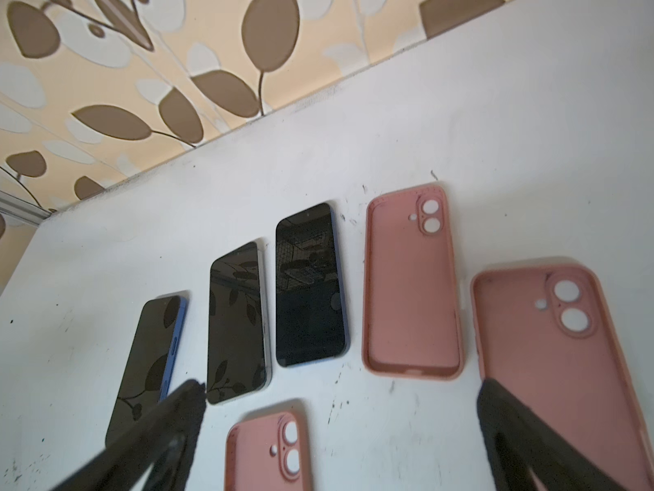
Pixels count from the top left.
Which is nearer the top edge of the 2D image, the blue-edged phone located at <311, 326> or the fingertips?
The blue-edged phone located at <311, 326>
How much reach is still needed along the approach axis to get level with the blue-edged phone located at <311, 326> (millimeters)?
About 125 mm
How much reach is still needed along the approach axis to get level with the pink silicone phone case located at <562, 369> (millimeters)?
About 53 mm
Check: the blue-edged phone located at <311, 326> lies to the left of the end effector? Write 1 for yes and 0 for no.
1
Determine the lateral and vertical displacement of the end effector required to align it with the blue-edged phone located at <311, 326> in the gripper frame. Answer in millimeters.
Left 22 mm, then down 88 mm
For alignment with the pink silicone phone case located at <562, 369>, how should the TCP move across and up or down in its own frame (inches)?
Right 5.4 in, then down 2.2 in
